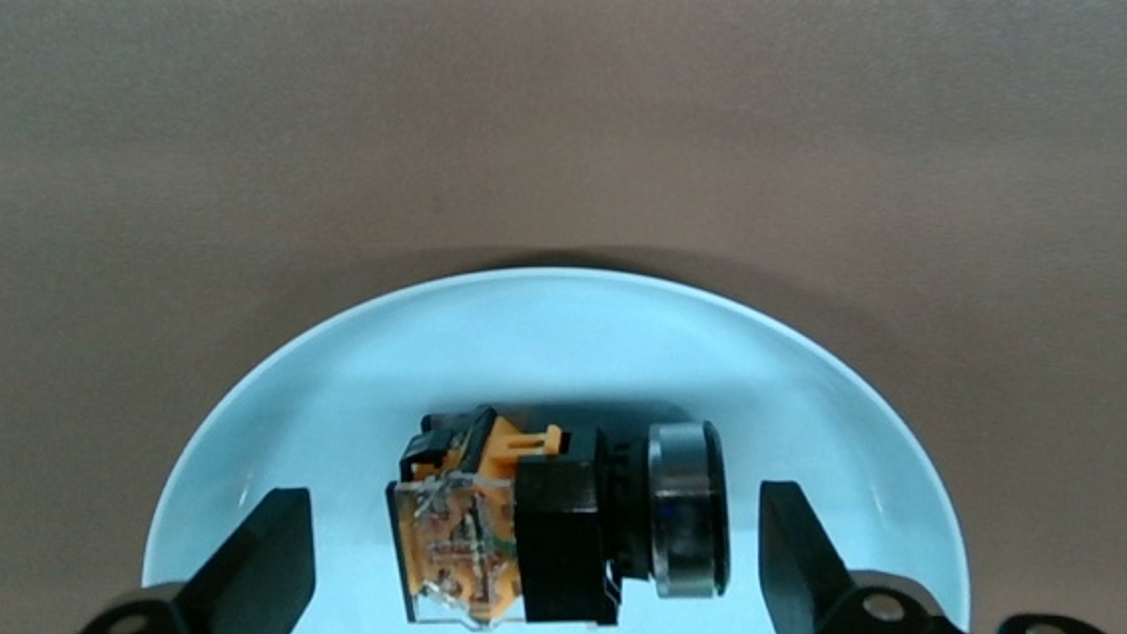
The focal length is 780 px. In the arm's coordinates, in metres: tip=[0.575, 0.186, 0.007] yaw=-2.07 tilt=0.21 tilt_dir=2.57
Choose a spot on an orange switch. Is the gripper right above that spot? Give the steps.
Orange switch: pixel (545, 523)
Going straight down, the gripper lands at: (540, 501)
Offset right in the image ≈ 0.002 m
Offset up in the image ≈ 0.006 m, after correcting for the viewing angle (in raw pixels, the point is below the landing spot)
Image right, in the arm's axes = (cos(yaw), sin(yaw)) = (cos(-2.07), sin(-2.07)) = (-0.479, -0.878)
Image up, in the arm's axes = (-sin(yaw), cos(yaw)) = (0.878, -0.479)
Move = offset right × image right + offset up × image up = 0.002 × (-0.479, -0.878) + 0.006 × (0.878, -0.479) = (0.004, -0.005) m
New position = tip + move = (0.575, 0.186) + (0.004, -0.005) = (0.579, 0.181) m
Distance to move = √(0.004² + (-0.005)²) = 0.006 m
Lined up (within 0.02 m)? 0.006 < 0.02, so yes
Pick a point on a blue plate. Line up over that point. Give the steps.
Blue plate: pixel (346, 383)
Going straight down, the gripper lands at: (540, 501)
Offset right in the image ≈ -0.043 m
Offset up in the image ≈ 0.021 m
Image right, in the arm's axes = (cos(yaw), sin(yaw)) = (cos(-2.07), sin(-2.07)) = (-0.479, -0.878)
Image up, in the arm's axes = (-sin(yaw), cos(yaw)) = (0.878, -0.479)
Move = offset right × image right + offset up × image up = -0.043 × (-0.479, -0.878) + 0.021 × (0.878, -0.479) = (0.039, 0.028) m
New position = tip + move = (0.575, 0.186) + (0.039, 0.028) = (0.614, 0.214) m
Distance to move = √(0.039² + 0.028²) = 0.048 m
Lined up to begin with (within 0.02 m)? 0.048 ≥ 0.02, so no
